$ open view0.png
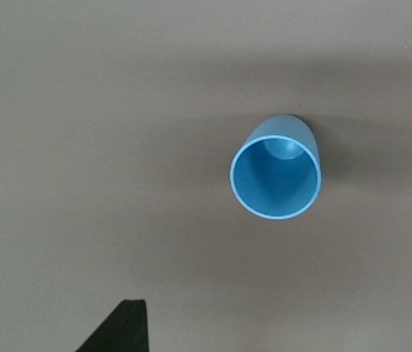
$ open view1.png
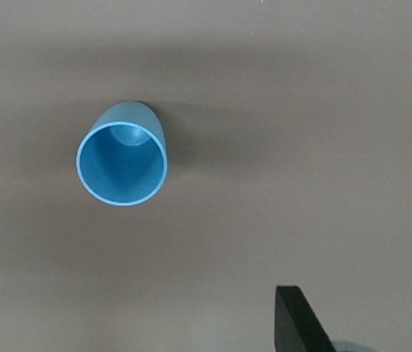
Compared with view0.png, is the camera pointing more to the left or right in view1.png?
Right

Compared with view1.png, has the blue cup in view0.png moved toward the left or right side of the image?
Right

